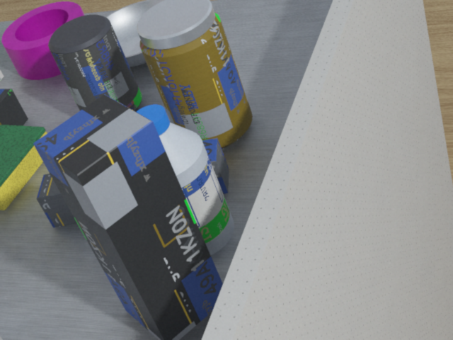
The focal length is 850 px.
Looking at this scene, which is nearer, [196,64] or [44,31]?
[196,64]

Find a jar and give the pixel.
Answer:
(195, 69)

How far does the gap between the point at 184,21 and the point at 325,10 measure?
0.933 ft

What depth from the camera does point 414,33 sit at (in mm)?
1015

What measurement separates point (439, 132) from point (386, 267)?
345 mm

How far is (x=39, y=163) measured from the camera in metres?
0.961

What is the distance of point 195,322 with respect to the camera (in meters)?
0.714

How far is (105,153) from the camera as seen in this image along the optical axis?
0.596 metres

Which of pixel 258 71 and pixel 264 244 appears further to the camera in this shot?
pixel 258 71

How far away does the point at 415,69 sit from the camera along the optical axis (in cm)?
102.0

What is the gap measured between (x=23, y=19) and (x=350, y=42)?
0.562 m

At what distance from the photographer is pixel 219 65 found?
835 mm

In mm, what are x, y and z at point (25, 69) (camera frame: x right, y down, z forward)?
(-263, -131, 1114)

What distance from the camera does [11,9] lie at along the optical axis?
3519mm

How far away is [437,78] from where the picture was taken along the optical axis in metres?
2.352

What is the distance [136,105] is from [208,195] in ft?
0.903

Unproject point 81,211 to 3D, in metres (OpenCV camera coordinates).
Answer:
(-0.110, 0.031, 0.645)

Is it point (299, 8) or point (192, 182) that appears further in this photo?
point (299, 8)
